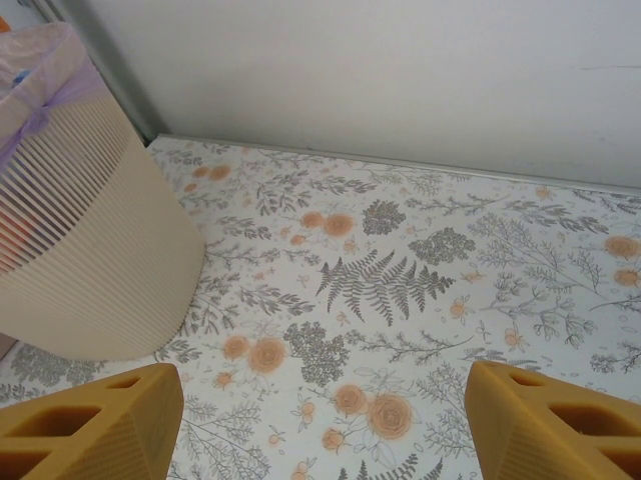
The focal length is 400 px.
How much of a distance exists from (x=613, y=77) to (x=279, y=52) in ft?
1.39

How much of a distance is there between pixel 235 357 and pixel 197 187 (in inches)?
13.18

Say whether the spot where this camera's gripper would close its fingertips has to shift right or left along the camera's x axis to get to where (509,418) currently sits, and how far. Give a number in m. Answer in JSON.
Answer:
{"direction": "right", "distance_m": 0.035}

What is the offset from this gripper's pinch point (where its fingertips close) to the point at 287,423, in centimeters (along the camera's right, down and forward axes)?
(-3.3, 14.6, 29.0)

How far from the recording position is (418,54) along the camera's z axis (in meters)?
0.49

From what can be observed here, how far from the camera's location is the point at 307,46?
0.56m

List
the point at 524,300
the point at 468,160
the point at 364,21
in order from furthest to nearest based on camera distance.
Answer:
1. the point at 468,160
2. the point at 364,21
3. the point at 524,300

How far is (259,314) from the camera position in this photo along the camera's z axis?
0.47m

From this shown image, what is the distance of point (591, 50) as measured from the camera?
40.9 centimetres

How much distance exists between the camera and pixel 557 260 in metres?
0.42

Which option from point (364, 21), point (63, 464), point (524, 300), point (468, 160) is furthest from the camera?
point (468, 160)

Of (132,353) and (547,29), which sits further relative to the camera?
(132,353)

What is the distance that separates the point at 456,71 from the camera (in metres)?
0.49

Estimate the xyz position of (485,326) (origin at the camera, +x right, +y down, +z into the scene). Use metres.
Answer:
(0.165, 0.088, 0.396)

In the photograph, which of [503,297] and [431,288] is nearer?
[503,297]

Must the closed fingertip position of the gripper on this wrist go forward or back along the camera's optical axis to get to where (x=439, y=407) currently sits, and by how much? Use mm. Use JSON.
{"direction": "forward", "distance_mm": 266}

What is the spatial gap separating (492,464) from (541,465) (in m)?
0.02

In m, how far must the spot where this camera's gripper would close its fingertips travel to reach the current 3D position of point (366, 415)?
0.31

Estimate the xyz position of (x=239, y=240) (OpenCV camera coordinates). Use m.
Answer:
(-0.116, 0.002, 0.562)

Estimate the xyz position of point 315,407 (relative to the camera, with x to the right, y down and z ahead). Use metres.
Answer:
(-0.005, 0.166, 0.387)

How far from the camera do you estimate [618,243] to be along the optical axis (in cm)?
41.5

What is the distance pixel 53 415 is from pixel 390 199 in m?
0.50

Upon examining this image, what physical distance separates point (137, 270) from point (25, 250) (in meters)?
0.11

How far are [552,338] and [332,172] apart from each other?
0.37m

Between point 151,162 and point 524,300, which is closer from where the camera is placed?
point 524,300

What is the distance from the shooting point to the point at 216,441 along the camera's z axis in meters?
0.39

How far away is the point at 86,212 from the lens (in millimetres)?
358
